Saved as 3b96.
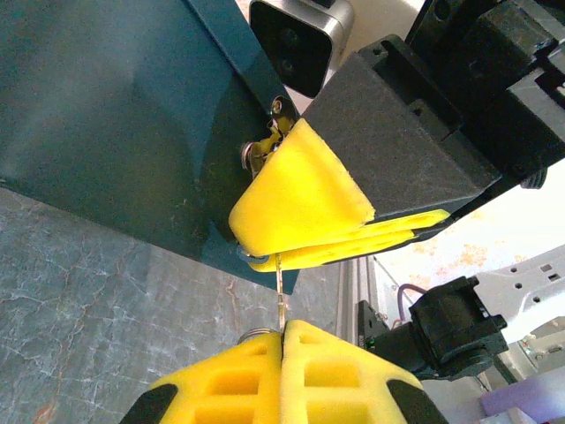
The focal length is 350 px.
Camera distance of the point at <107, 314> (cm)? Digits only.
19.7
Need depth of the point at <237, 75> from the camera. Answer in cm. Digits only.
11.3
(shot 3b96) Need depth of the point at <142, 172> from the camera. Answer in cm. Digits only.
9.7
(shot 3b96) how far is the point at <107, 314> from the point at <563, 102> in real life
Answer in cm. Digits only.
22.1
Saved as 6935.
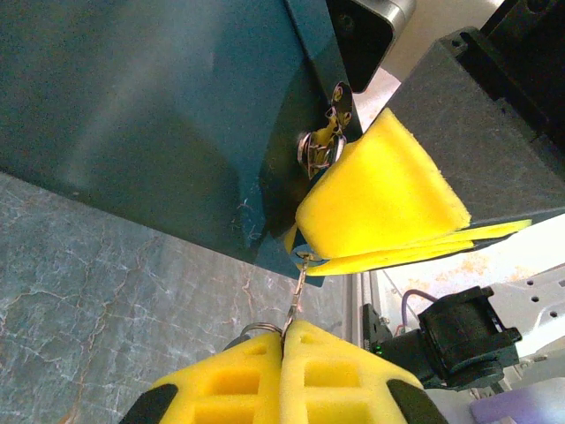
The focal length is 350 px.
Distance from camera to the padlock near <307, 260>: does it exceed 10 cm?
Yes.
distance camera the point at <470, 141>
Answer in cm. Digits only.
8.1
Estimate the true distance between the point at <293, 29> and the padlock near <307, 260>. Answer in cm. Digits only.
7.0
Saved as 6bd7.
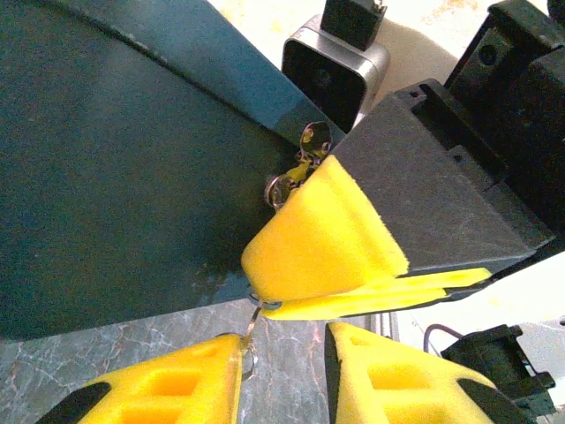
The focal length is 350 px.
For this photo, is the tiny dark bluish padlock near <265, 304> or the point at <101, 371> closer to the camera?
tiny dark bluish padlock near <265, 304>
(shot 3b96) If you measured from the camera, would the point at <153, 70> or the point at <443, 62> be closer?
point at <153, 70>
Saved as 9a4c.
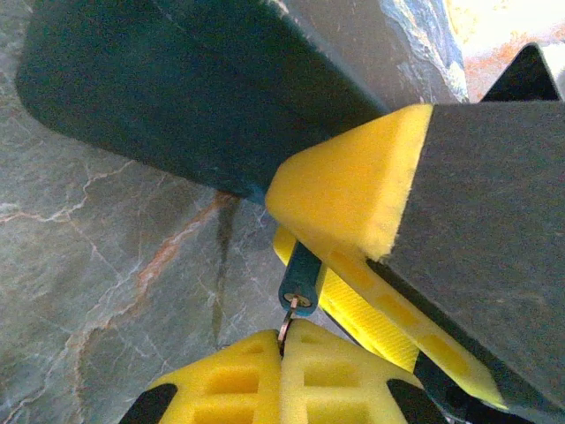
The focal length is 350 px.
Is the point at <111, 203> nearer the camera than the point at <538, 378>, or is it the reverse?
point at <538, 378>
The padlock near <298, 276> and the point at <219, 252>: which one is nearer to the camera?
padlock near <298, 276>
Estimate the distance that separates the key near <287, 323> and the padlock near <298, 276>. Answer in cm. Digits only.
1.5
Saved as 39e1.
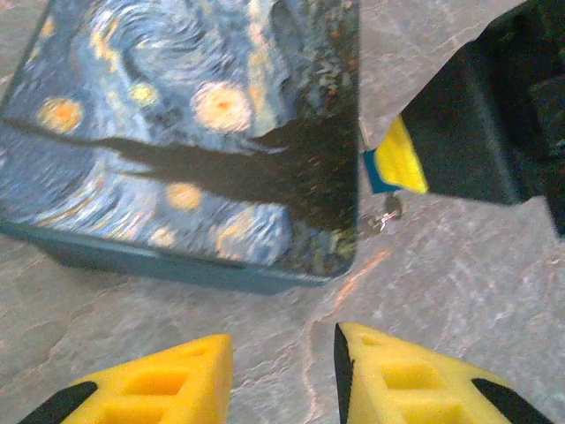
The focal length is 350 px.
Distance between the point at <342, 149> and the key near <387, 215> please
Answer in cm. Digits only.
10.8
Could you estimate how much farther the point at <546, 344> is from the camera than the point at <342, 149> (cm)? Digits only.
10.1
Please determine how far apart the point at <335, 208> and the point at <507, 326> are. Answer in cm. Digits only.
19.4
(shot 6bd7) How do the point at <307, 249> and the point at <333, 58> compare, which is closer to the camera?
point at <307, 249>
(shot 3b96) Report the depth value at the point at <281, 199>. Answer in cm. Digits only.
9.9
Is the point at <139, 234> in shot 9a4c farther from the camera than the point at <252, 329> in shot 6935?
No.
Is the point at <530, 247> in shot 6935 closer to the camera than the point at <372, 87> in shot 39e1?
No.
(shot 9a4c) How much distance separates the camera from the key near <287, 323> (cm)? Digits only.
9.0
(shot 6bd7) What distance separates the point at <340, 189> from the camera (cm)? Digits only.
9.1
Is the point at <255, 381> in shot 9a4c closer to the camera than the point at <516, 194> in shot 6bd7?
Yes.
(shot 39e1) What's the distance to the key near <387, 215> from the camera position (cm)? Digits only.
23.8
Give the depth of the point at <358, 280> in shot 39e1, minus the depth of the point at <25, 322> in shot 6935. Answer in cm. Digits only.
7.4
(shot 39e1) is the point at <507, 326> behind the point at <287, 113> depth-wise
Yes.
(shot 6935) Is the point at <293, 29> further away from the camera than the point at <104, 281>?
No.
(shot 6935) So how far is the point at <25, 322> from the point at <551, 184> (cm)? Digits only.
18.5
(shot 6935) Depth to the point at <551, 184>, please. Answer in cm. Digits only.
8.1
